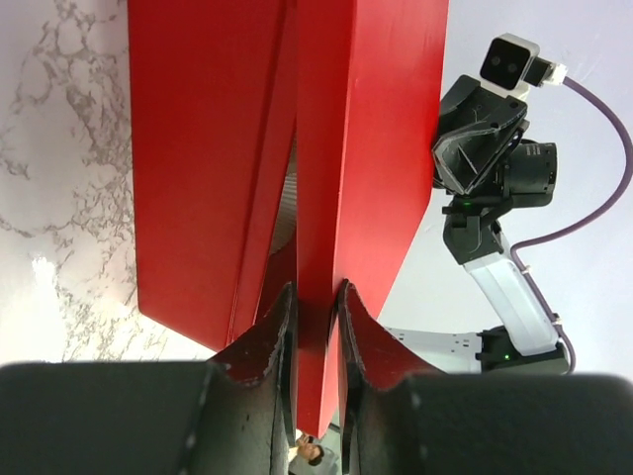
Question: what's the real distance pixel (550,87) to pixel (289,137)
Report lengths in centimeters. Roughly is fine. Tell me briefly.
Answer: Measured in 3D, the distance from pixel (550,87) to pixel (289,137) is 75 centimeters.

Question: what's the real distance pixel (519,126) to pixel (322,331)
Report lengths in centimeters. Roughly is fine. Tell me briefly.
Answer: Measured in 3D, the distance from pixel (519,126) to pixel (322,331) is 34 centimeters.

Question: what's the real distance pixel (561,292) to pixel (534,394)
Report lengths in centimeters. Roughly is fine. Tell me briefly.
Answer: Measured in 3D, the distance from pixel (561,292) to pixel (534,394) is 98 centimeters.

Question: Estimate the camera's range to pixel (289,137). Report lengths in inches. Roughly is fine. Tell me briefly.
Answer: Pixel (289,137) sits 5 inches from the camera.

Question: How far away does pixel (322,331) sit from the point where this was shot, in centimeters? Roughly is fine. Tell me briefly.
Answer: Pixel (322,331) sits 13 centimeters from the camera.

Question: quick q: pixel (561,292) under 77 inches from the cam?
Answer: Yep.

